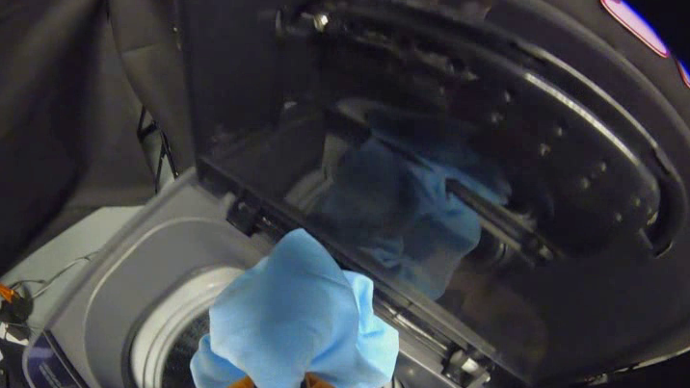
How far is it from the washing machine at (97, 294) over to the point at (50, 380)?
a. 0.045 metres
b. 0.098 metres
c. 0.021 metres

b.

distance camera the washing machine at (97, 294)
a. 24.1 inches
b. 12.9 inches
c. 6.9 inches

c.

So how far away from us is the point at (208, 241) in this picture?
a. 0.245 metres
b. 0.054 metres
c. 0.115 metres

a.

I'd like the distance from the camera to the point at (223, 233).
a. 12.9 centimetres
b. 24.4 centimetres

b.

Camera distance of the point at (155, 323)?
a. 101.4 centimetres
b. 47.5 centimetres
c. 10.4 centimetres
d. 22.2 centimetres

d.

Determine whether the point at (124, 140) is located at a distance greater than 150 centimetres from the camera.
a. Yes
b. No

b.

